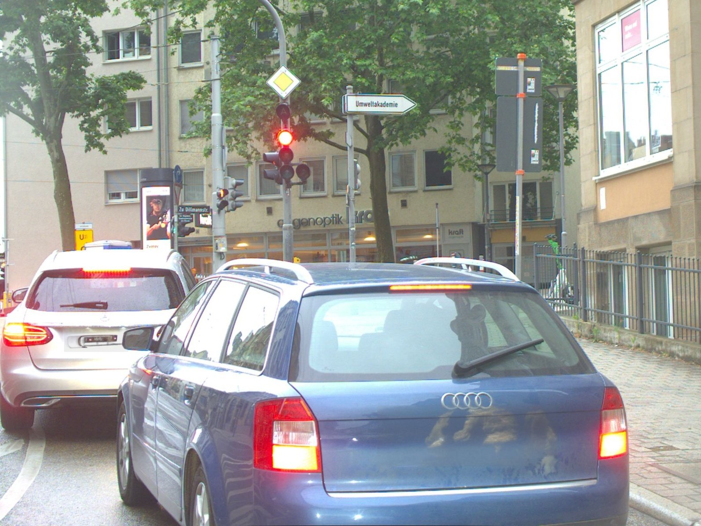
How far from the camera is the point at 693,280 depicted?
719 inches

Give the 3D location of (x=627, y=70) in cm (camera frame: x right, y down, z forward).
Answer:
(396, -273, 2142)

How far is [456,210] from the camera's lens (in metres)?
57.5

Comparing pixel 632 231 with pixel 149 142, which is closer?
pixel 632 231

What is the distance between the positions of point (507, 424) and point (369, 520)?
63 cm

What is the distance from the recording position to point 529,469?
18.3 feet

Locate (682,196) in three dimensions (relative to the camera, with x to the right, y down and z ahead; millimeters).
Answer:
(4156, -829, 18730)

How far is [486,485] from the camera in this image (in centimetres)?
554

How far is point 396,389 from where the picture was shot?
5574 millimetres

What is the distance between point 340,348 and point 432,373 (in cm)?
62

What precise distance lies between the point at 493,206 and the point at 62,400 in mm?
47199

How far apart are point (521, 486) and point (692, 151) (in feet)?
44.3

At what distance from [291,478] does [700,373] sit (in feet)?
35.2

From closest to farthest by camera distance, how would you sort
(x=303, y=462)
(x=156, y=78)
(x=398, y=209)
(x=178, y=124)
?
1. (x=303, y=462)
2. (x=398, y=209)
3. (x=156, y=78)
4. (x=178, y=124)

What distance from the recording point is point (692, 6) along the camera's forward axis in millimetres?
18315

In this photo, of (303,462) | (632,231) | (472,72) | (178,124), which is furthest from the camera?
(178,124)

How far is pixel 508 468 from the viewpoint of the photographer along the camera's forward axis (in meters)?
5.64

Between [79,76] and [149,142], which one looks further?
[149,142]

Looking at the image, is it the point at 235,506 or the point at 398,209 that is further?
the point at 398,209

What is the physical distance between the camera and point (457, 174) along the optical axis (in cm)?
6327

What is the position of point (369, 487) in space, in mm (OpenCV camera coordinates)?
(70, 812, 5461)

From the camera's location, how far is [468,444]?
5.52m

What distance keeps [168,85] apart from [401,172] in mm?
11705
